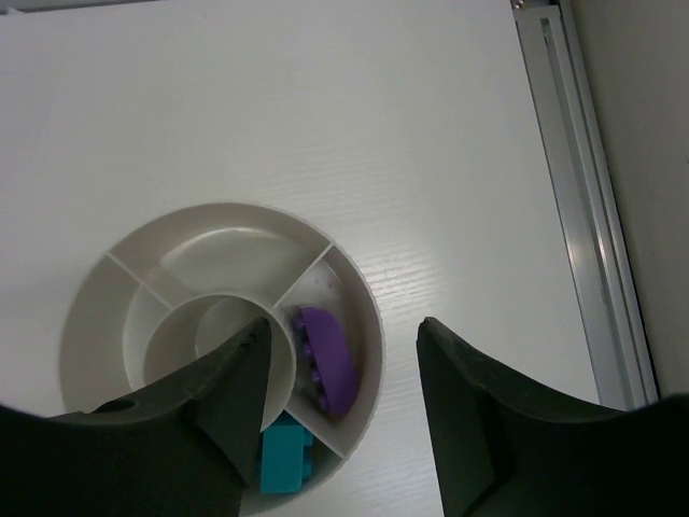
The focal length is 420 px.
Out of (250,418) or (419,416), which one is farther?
(419,416)

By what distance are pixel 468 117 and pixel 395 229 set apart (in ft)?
0.345

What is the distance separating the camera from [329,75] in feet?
1.008

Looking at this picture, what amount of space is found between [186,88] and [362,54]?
0.421 ft

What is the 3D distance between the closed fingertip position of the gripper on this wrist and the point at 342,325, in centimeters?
12.3

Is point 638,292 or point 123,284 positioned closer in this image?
point 123,284

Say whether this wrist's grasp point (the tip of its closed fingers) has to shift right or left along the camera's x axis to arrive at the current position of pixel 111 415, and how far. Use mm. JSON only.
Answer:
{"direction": "left", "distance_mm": 36}

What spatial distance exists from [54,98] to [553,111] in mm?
375

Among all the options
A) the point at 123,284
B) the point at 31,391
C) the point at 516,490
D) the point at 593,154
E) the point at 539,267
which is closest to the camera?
the point at 516,490

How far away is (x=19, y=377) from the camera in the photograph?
0.865ft

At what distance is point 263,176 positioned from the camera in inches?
11.60

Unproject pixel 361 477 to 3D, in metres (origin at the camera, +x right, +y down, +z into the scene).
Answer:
(0.008, 0.150, 0.292)

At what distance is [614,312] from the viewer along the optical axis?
1.120 feet

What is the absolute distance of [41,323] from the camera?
26.7 centimetres

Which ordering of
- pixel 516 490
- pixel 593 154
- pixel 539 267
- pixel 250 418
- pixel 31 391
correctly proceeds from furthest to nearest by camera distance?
pixel 593 154, pixel 539 267, pixel 31 391, pixel 250 418, pixel 516 490

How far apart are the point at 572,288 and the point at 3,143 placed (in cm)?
41.1

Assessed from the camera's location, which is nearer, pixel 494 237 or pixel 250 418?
pixel 250 418

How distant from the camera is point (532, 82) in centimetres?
35.0

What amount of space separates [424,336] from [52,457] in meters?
0.105

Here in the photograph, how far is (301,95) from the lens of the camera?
0.994 ft

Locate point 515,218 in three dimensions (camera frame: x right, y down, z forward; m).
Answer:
(0.126, -0.033, 0.322)

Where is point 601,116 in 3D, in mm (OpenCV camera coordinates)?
(221, -127, 369)

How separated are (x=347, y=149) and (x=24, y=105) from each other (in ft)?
0.704

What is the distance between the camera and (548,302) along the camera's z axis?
1.056 ft

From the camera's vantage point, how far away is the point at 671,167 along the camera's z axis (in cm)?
33.1

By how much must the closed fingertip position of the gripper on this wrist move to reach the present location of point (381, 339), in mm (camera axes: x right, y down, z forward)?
(17, 15, 58)

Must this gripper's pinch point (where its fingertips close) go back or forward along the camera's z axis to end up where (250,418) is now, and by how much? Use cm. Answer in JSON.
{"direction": "back", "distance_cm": 3.5}
